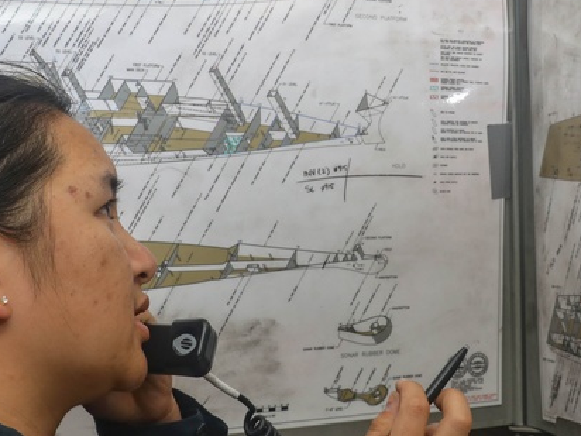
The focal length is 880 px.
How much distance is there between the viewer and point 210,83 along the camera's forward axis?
4.22ft

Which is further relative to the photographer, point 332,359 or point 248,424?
point 332,359

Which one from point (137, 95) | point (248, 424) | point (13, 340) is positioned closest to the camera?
point (13, 340)

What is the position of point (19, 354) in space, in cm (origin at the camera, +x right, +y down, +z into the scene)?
(-22, 11, 75)

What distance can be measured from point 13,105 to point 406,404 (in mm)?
431

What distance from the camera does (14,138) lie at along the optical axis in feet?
2.53

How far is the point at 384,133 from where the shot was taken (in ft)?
4.42

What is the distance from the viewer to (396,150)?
53.2 inches

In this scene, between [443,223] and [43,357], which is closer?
[43,357]

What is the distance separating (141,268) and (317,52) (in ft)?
1.97

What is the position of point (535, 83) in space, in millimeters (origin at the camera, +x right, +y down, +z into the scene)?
(396, -217, 1377)

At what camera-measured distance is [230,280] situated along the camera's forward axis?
1291 mm

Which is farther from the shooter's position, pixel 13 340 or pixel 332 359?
pixel 332 359

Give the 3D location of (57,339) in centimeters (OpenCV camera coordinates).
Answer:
(-19, 10, 76)

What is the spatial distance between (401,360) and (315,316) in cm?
15

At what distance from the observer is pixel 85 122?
125 centimetres

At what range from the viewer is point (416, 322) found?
135 centimetres

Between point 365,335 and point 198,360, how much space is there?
1.54 ft

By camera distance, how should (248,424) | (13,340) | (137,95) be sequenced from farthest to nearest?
(137,95) → (248,424) → (13,340)

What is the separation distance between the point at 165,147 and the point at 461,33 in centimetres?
51

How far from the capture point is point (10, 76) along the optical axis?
84cm

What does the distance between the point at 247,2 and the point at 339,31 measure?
0.47 ft

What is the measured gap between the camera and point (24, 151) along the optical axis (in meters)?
0.77
